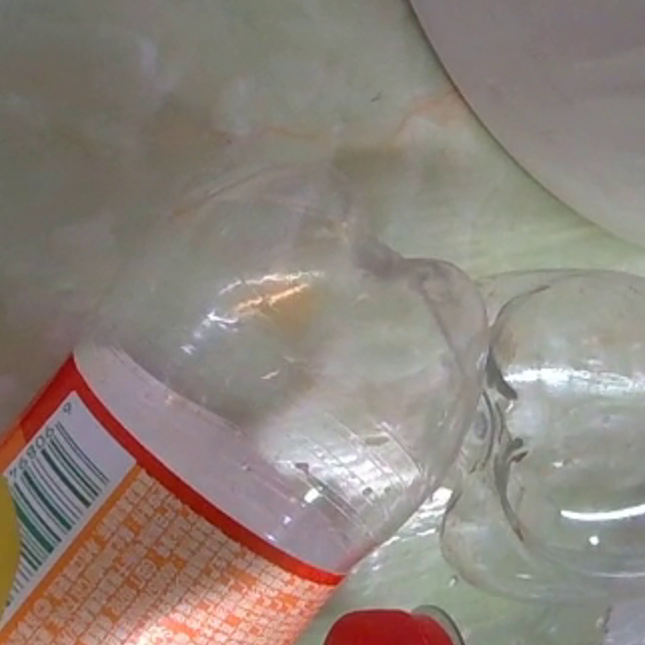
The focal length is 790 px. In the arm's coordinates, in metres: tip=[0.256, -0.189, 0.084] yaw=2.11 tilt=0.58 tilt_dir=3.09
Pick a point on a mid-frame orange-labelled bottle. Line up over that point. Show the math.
Mid-frame orange-labelled bottle: pixel (271, 391)
Going straight down, the gripper lands at: (317, 426)
Error right in the picture ≈ -0.006 m
Error up in the picture ≈ 0.005 m
Picture right, in the arm's axes = (cos(yaw), sin(yaw)) = (cos(2.11), sin(2.11)) = (-0.513, 0.858)
Picture up, in the arm's axes = (-sin(yaw), cos(yaw)) = (-0.858, -0.513)
Move = error right × picture right + error up × picture up = -0.006 × (-0.513, 0.858) + 0.005 × (-0.858, -0.513) = (-0.001, -0.008) m
New position = tip + move = (0.256, -0.189) + (-0.001, -0.008) = (0.255, -0.197) m
Distance to move = √((-0.001)² + (-0.008)²) = 0.008 m
Already lined up (within 0.02 m)? 0.008 < 0.02, so yes
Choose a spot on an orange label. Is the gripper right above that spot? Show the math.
Orange label: pixel (145, 599)
Going straight down, the gripper lands at: (317, 426)
Error right in the picture ≈ -0.024 m
Error up in the picture ≈ -0.019 m
Picture right, in the arm's axes = (cos(yaw), sin(yaw)) = (cos(2.11), sin(2.11)) = (-0.513, 0.858)
Picture up, in the arm's axes = (-sin(yaw), cos(yaw)) = (-0.858, -0.513)
Move = error right × picture right + error up × picture up = -0.024 × (-0.513, 0.858) + (-0.019) × (-0.858, -0.513) = (0.029, -0.011) m
New position = tip + move = (0.256, -0.189) + (0.029, -0.011) = (0.285, -0.200) m
Distance to move = √(0.029² + (-0.011)²) = 0.031 m
Lined up (within 0.02 m)? 0.031 ≥ 0.02, so no
